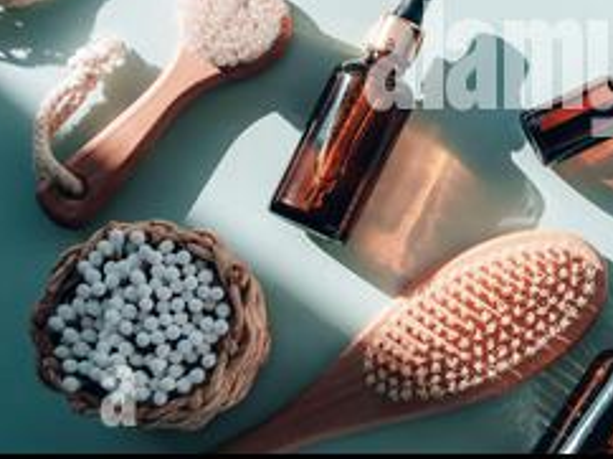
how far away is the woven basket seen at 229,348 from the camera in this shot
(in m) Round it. 0.76 m
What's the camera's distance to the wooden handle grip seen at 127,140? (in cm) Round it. 81 cm
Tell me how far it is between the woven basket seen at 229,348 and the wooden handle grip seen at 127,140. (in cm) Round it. 10 cm
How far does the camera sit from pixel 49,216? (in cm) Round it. 81 cm
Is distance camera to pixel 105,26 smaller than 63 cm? no
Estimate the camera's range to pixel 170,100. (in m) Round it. 0.81 m
